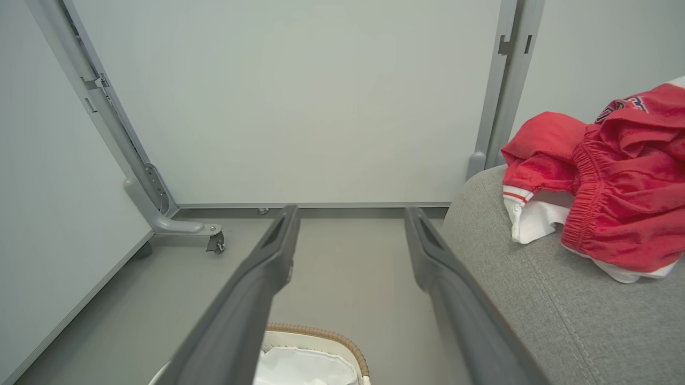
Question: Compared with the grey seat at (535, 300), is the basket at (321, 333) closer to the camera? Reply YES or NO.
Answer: NO

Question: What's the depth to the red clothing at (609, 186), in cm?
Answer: approx. 23.6 cm

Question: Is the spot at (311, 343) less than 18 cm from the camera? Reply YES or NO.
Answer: NO

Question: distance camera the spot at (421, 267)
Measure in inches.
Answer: approx. 3.3 in

